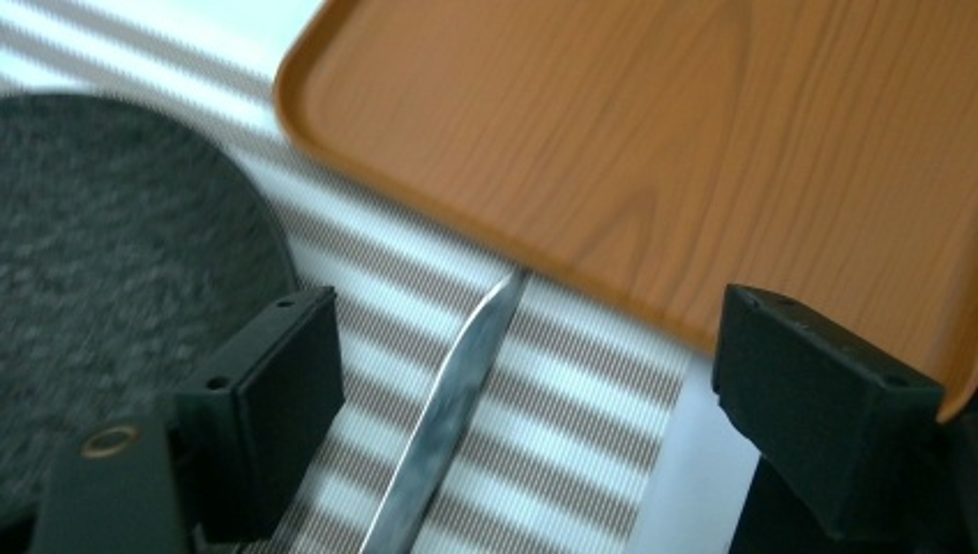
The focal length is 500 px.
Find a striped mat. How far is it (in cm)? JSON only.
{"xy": [543, 382], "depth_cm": 17.9}
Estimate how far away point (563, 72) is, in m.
0.21
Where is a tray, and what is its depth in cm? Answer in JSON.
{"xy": [647, 139], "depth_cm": 19.8}
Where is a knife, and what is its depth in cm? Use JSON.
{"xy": [446, 409], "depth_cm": 17.4}
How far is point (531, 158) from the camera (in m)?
0.20
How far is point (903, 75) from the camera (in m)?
0.20
